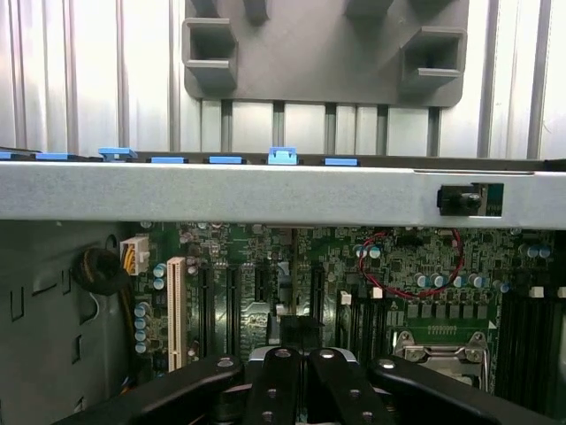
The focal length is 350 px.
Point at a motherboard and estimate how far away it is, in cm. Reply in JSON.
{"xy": [248, 276], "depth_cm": 25.6}
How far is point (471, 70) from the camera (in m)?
0.26
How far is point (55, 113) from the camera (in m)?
0.26
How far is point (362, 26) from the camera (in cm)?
25.4
